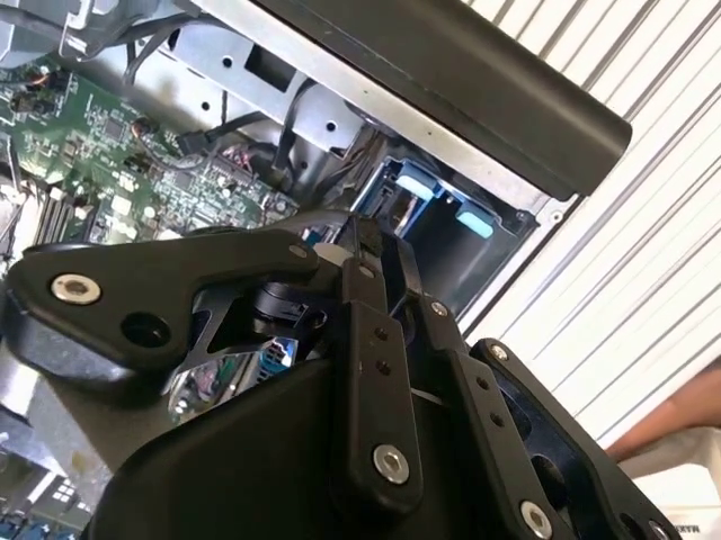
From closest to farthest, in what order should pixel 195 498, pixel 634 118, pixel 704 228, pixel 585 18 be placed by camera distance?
pixel 195 498 → pixel 585 18 → pixel 634 118 → pixel 704 228

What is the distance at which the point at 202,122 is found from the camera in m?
0.327

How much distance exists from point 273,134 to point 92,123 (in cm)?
13.0

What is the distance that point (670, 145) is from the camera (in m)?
0.322

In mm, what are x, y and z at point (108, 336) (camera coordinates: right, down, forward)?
(-36, 10, 63)

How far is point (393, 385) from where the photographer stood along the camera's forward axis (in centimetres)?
7.9

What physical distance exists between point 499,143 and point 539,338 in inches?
10.94

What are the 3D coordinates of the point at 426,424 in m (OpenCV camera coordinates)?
(0.013, 0.029, 0.084)

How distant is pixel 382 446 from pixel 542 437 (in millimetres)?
52

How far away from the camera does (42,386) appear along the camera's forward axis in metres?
0.063

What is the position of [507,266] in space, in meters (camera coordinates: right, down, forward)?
(0.064, -0.001, 0.191)

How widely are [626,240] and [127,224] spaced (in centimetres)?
39.7

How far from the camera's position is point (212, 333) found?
93 mm

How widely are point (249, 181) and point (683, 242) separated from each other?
34.2cm

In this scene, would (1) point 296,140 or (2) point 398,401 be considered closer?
(2) point 398,401

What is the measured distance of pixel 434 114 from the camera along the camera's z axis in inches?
6.44

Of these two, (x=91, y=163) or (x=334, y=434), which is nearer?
(x=334, y=434)

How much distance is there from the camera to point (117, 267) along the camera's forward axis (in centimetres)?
7.6

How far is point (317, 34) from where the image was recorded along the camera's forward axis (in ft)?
0.507

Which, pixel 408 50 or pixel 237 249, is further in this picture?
pixel 408 50

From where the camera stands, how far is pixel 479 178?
17.2cm

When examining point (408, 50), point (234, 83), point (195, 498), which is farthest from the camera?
point (234, 83)

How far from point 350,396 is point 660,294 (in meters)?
0.393
